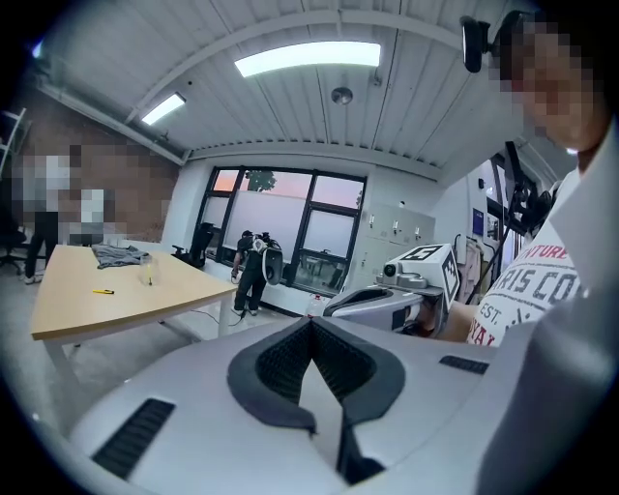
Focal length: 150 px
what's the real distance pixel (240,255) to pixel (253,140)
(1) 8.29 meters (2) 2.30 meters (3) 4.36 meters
2

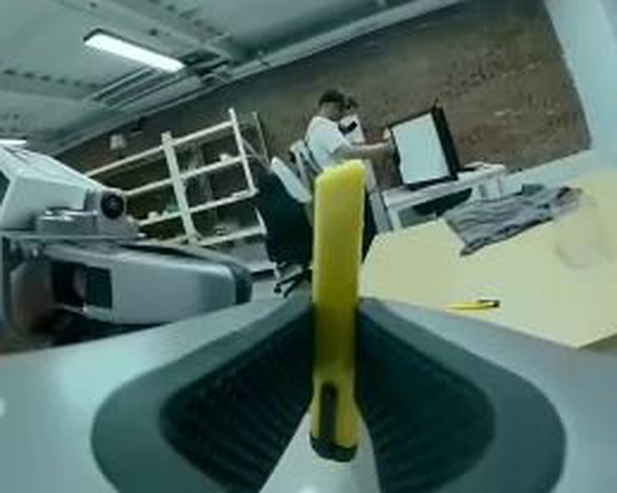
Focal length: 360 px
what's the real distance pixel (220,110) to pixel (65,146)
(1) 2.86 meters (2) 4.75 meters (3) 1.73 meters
1

